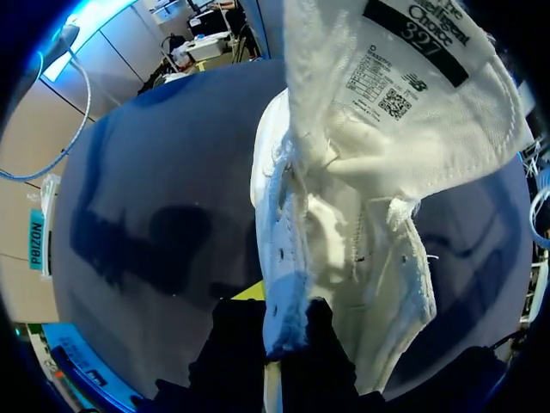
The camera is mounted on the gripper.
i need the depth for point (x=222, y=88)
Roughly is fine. About 223 mm
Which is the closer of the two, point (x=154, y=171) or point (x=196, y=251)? Point (x=196, y=251)
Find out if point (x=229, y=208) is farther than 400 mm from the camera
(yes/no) No
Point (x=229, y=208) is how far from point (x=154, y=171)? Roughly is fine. About 134 mm
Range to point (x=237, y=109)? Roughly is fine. About 206 mm
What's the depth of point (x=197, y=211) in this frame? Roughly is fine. About 183 mm
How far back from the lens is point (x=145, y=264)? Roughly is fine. About 180 mm
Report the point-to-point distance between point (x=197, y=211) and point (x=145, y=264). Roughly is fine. About 104 mm
